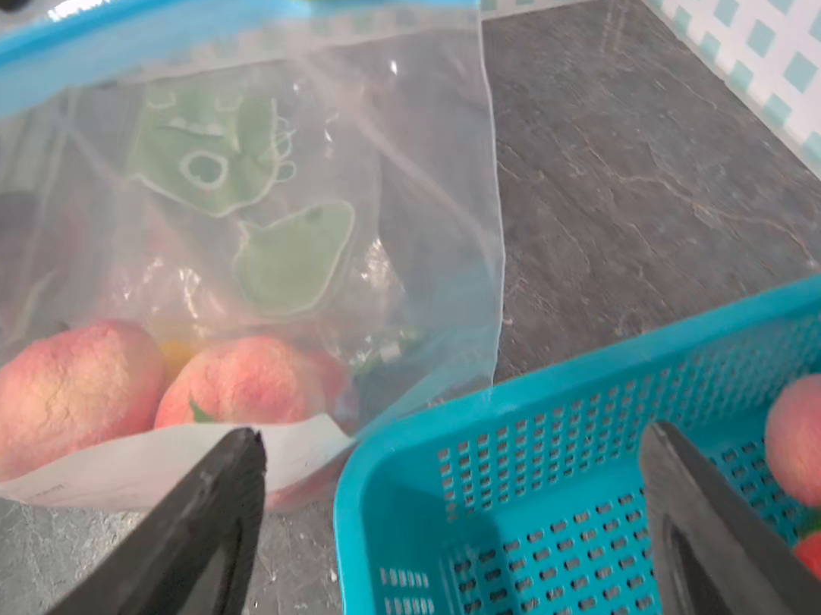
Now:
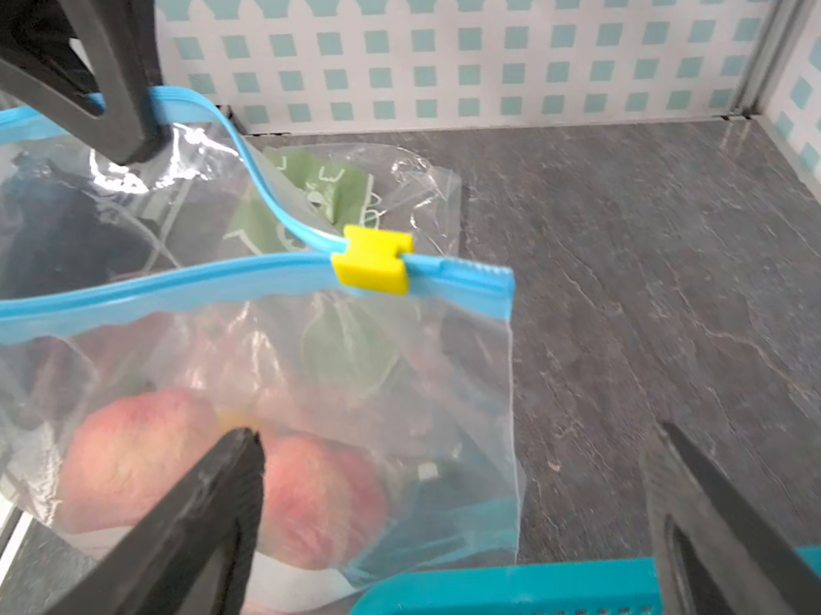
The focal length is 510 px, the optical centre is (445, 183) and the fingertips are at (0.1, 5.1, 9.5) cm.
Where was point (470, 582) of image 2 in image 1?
[453, 411]
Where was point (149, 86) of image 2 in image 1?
out of view
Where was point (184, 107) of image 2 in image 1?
out of view
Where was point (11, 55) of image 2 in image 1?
out of view
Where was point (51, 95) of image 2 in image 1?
out of view
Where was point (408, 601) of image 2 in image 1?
[400, 442]
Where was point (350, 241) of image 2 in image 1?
out of view
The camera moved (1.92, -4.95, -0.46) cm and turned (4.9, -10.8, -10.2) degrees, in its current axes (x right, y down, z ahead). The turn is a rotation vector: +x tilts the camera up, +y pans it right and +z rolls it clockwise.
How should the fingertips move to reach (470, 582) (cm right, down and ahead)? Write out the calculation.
Match in image 1: (453, 411)
Lens distortion: small, but non-square pixels can throw off triangulation
Estimated depth ≈ 24.8 cm
Right of the camera ≈ 1.2 cm
Down from the camera ≈ 18.1 cm
From the fingertips = (right, down, depth) - fingertips = (1.2, 18.1, 24.8) - (0.1, 5.1, 9.5) = (1.1, 13.0, 15.3) cm
If I closed now, would that point be between the fingertips? no
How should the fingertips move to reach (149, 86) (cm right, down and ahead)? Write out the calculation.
Match in image 1: out of view, so can't triangulate
Estimated depth ≈ 16.2 cm
Right of the camera ≈ -9.4 cm
Down from the camera ≈ -2.9 cm
From the fingertips = (right, down, depth) - fingertips = (-9.4, -2.9, 16.2) - (0.1, 5.1, 9.5) = (-9.5, -8.0, 6.7) cm
If I closed now, would that point be between the fingertips? no
